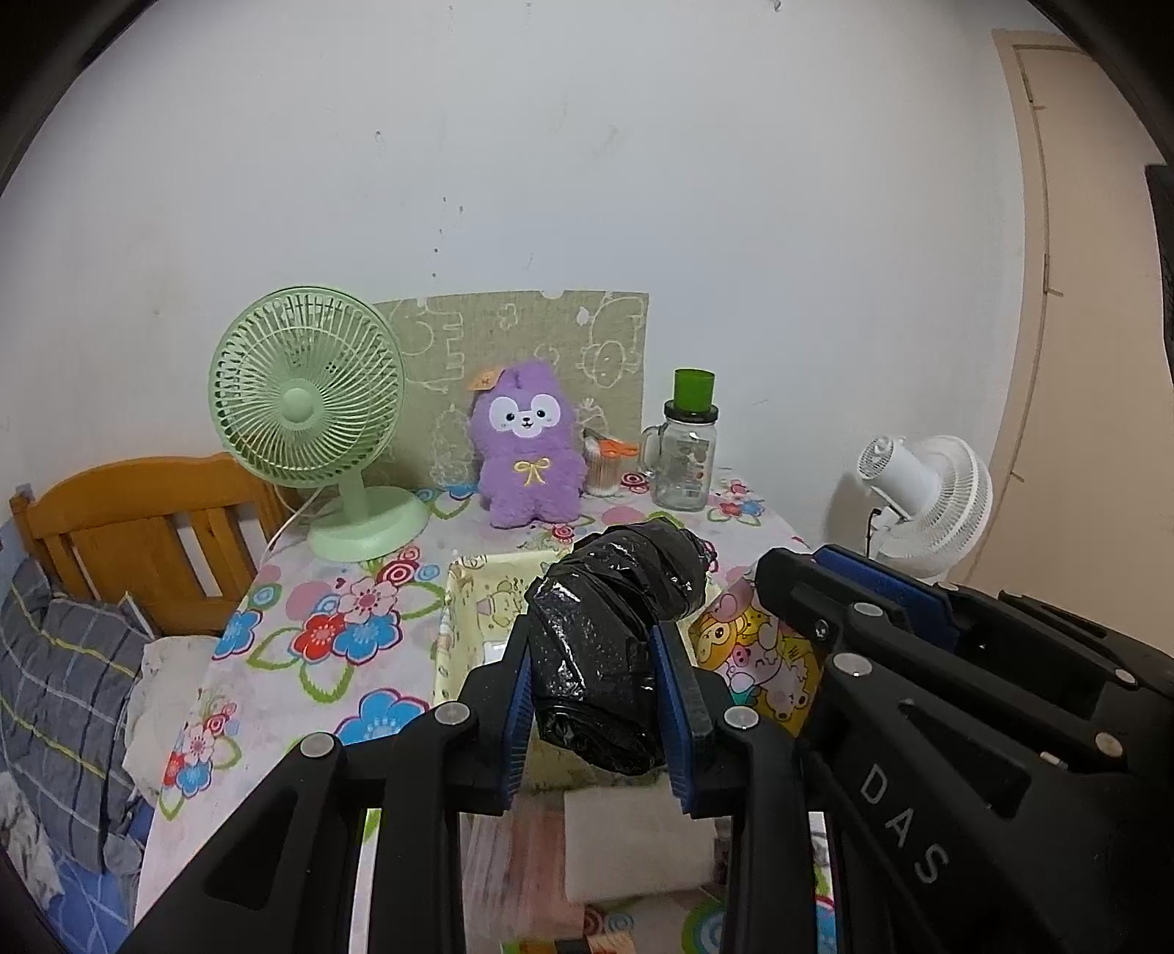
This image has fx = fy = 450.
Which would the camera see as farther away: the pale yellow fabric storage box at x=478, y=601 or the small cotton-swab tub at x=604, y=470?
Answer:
small cotton-swab tub
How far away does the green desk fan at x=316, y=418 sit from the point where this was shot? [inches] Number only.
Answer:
14.4
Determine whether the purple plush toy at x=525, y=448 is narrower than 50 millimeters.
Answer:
no
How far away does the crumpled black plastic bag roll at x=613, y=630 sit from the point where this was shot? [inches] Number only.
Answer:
4.3
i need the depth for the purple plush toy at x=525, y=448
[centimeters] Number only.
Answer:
54.6
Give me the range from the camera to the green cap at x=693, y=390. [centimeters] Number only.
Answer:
54.2
